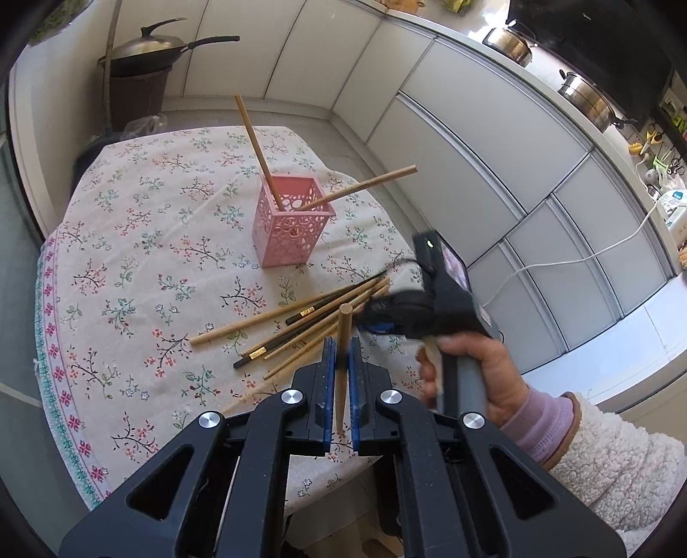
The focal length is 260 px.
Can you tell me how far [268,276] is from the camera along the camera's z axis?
1.104 feet

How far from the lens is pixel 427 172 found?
0.902m

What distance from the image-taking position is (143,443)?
0.543 ft

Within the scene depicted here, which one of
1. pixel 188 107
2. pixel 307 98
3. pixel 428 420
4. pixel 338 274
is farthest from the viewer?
pixel 307 98

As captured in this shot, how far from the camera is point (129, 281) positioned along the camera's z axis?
0.242 m

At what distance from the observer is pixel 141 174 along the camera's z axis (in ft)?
1.037

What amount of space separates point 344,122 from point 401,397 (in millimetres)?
1435

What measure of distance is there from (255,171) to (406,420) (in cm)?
45.9

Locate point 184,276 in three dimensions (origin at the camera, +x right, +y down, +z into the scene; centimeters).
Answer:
(-19.4, -0.5, 28.2)

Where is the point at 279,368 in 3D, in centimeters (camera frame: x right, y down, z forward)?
(-7.1, 9.7, 27.9)

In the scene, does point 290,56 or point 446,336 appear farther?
point 290,56

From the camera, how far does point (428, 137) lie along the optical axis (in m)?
0.853

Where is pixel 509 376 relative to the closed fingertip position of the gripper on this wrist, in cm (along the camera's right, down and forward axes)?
(14.0, 4.6, 5.1)

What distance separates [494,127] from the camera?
2.089 feet

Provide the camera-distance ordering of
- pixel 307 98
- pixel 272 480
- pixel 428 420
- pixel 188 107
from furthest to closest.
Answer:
pixel 307 98
pixel 188 107
pixel 428 420
pixel 272 480

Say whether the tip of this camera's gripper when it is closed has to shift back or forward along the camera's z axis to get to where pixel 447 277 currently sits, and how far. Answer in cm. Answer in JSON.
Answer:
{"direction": "forward", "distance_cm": 9.4}

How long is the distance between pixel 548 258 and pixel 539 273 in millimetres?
55

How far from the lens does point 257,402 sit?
246mm

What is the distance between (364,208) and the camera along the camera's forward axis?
50.9 centimetres

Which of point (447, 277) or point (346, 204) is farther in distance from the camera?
point (346, 204)

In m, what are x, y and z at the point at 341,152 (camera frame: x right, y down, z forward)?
(-0.012, -0.617, 1.166)

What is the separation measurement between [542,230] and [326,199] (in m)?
0.674

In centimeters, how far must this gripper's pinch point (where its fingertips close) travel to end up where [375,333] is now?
20.5

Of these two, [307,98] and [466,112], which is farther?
[307,98]

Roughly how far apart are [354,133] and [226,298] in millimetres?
1179

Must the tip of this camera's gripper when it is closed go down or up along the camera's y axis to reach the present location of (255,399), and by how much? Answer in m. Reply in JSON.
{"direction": "down", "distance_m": 0.090}

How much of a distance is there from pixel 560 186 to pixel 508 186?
0.582 ft
